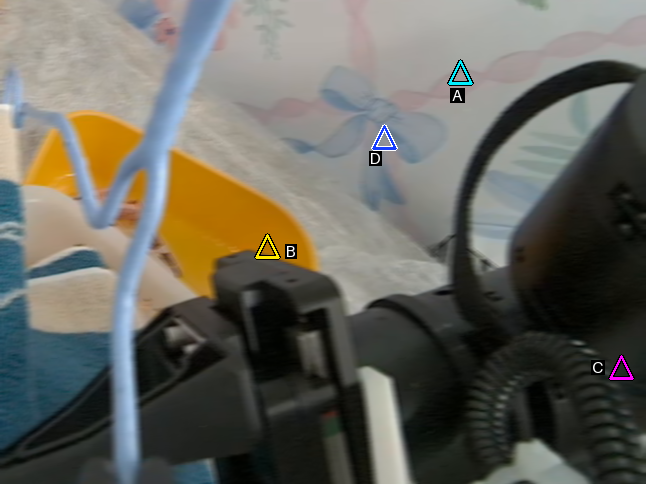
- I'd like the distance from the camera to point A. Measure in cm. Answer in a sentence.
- It's about 74.5 cm away.
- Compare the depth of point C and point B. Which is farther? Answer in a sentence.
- My answer is point B.
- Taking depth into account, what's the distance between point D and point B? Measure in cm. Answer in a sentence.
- It's about 27.8 cm.
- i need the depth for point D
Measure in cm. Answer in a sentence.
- That's 80.7 cm.
